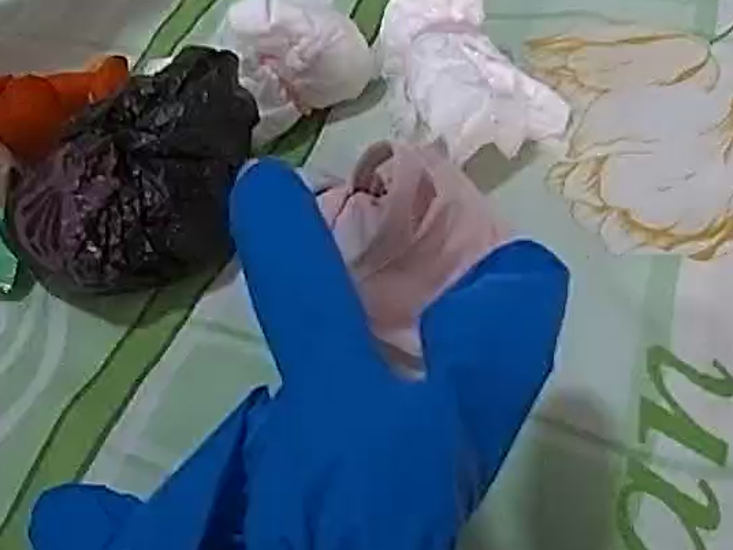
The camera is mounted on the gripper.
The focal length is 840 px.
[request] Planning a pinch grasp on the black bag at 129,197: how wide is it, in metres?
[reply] 0.077
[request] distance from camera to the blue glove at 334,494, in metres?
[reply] 0.107
